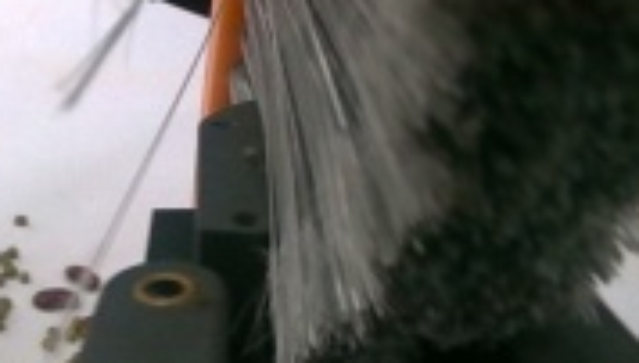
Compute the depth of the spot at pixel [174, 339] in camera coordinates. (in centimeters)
6.7 cm

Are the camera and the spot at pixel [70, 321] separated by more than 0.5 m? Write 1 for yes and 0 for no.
0

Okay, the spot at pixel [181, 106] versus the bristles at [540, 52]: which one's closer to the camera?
The bristles at [540, 52]

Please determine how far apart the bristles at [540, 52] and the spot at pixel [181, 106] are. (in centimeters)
40.7 cm

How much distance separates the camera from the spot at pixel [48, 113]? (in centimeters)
40.5 cm

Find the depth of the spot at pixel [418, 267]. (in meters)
0.063 m

